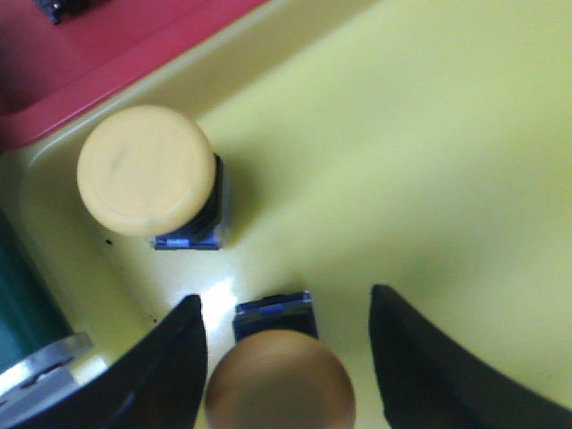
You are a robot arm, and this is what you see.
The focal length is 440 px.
Query: Is the yellow button at (146,164)'s width bigger than 2 cm?
Result: Yep.
Query: Which sits in front relative to the camera, the red tray at (60,69) or the yellow button at (146,164)?
Result: The yellow button.
Query: how far away is the yellow tray at (391,138) from the camera in this shot
Result: 21 cm.
Query: How far apart are the red tray at (60,69) and the yellow button at (146,164) in real space, point to point?
Result: 12 cm.
